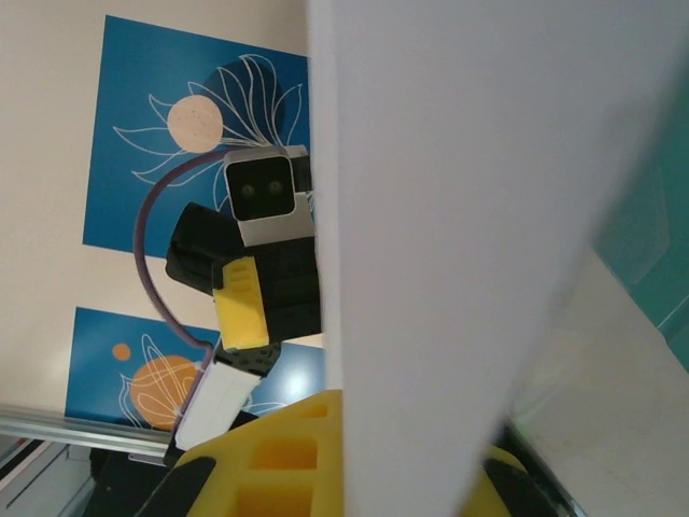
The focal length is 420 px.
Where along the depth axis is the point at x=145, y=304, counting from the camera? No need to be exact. Roughly 82 cm
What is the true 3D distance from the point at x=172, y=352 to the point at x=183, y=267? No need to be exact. Roughly 55 cm
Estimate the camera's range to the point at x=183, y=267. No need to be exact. Roughly 37 cm
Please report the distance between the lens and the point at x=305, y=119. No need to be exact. Roughly 77 cm
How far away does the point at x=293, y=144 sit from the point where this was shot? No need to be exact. Roughly 77 cm
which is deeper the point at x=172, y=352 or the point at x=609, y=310 The point at x=172, y=352
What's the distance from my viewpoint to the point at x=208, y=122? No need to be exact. Roughly 76 cm
